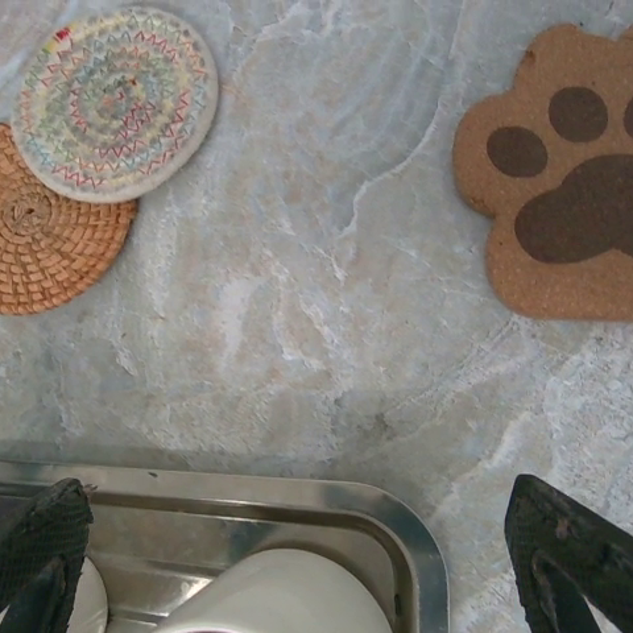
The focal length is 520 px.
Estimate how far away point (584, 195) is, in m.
0.195
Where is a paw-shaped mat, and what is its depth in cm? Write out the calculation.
Location: (599, 185)
Opposite edges: (578, 29), (578, 318)
Span in the image = 318 − 29 = 289 px
True span ≈ 11.6 cm
Distance = focal length × true span / span in the image = 520 × 11.6 / 289 = 20.9 cm
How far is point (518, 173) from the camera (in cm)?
20.3
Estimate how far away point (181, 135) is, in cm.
24.5
